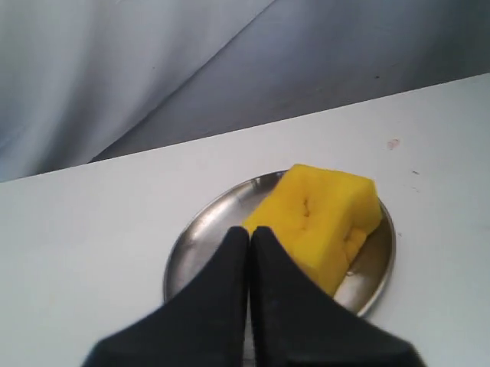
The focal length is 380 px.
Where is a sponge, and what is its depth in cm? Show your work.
Pixel: (320, 212)
Edge pixels: (279, 182), (360, 245)
Apparent span = sqrt((360 - 279)**2 + (245 - 182)**2) = 103 px
True span ~ 11.0 cm
Depth = focal length * true span / apparent span = 380 * 11.0 / 103 = 40.6 cm
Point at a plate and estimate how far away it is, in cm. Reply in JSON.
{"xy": [363, 284], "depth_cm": 35.8}
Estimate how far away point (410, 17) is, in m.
0.78
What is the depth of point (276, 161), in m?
0.57
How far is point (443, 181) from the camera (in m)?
0.44
